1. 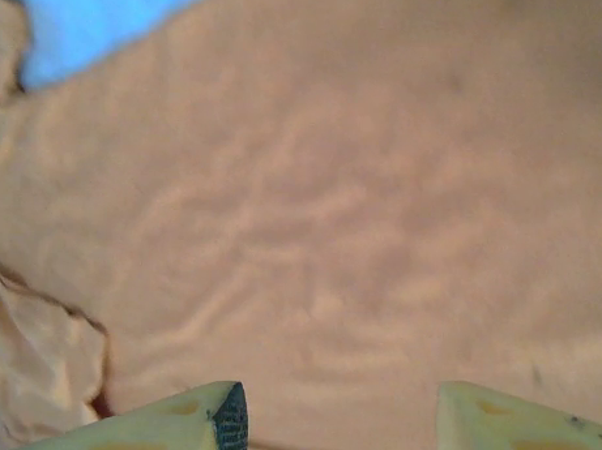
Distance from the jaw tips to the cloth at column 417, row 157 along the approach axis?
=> 10.5 centimetres.
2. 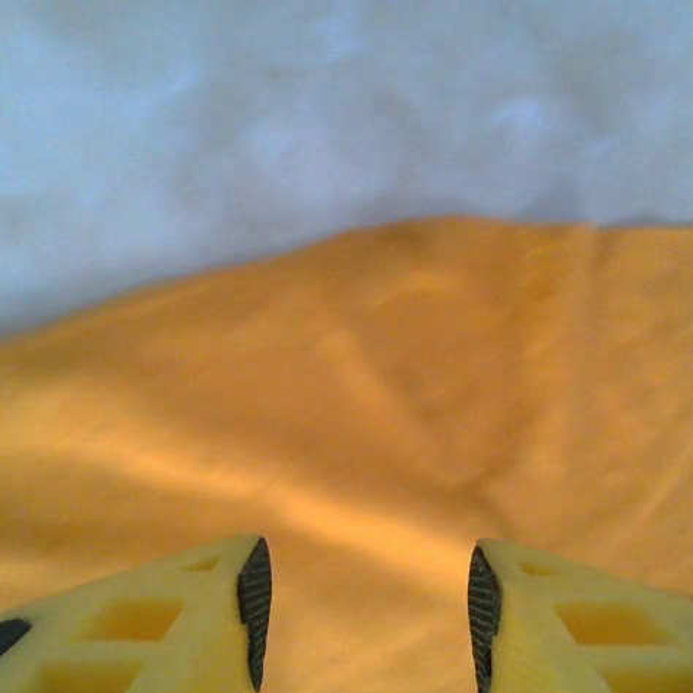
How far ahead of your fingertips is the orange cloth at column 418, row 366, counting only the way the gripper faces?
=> 8.3 centimetres.
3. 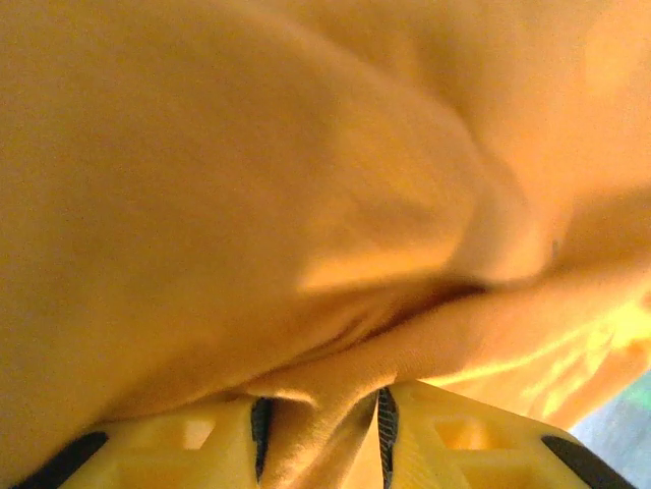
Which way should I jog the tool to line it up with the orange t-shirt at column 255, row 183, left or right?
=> Left.
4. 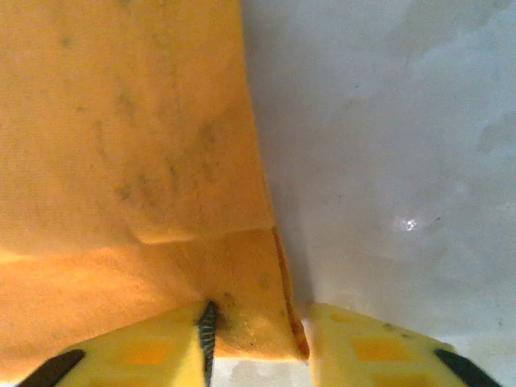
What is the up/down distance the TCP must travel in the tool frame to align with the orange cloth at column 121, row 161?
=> Up 4.8 centimetres.
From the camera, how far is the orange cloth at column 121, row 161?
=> 7.2 centimetres.
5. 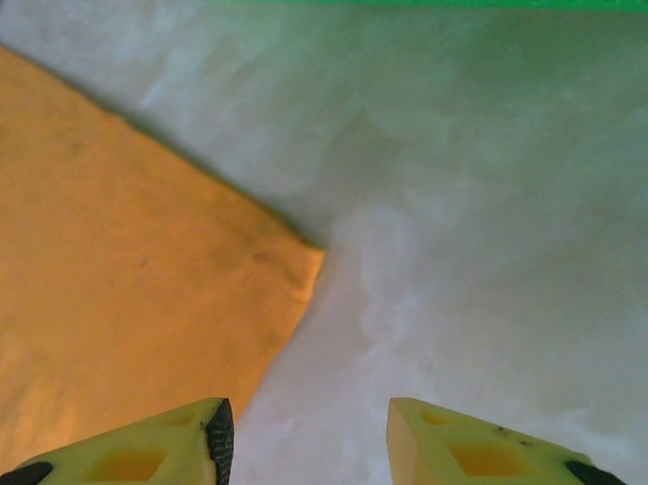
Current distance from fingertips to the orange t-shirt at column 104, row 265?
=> 15.4 centimetres.
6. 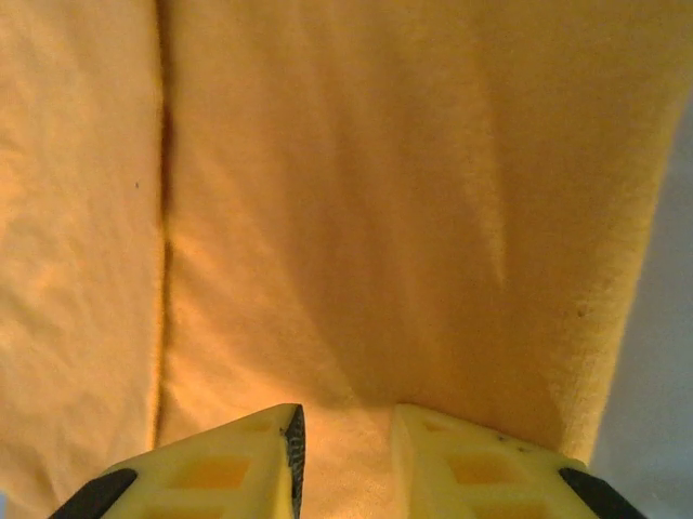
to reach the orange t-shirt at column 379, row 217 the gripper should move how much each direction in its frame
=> Right 0.5 centimetres, up 4.6 centimetres, forward 0.5 centimetres.
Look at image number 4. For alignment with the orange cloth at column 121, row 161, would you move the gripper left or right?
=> Left.
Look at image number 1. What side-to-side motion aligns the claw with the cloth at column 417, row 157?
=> Right 2.8 centimetres.
